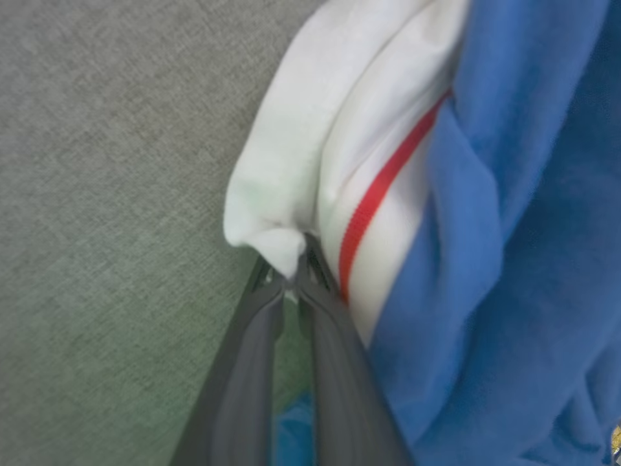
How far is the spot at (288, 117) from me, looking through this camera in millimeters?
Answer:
82 millimetres.
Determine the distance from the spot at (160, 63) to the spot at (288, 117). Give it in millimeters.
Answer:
36 millimetres.
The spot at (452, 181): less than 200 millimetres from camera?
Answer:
Yep.
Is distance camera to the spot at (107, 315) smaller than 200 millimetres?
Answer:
Yep.
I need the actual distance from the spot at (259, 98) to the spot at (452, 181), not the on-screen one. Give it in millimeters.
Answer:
53 millimetres.
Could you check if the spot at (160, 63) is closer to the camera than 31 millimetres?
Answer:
Nope.
